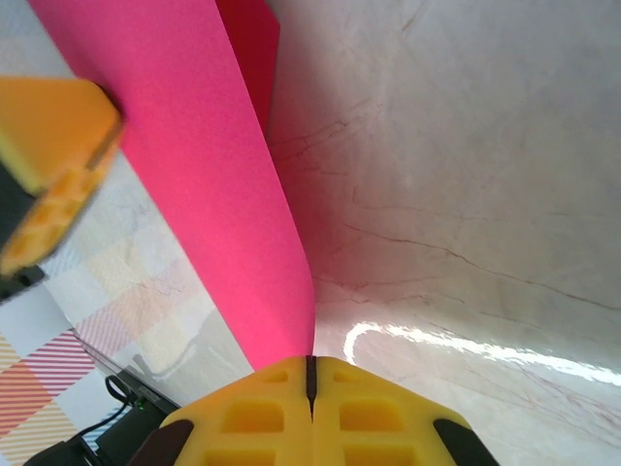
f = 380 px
Operator: Camera-to-point at 230,22 range?
A: 1.3 cm B: 2.4 cm C: 4.5 cm D: 8.2 cm
Robot: D
Operator: How far is the point at 363,281 from me, looking through this camera?
A: 10.7 cm B: 19.2 cm
Robot: A
Operator: Which is farther out, the point at 141,282 or the point at 333,310?
A: the point at 333,310 B: the point at 141,282
Robot: B
Operator: For the log: distance between the point at 141,282 and the point at 363,281?
A: 3.5 cm B: 10.5 cm C: 6.1 cm D: 18.1 cm
Robot: D
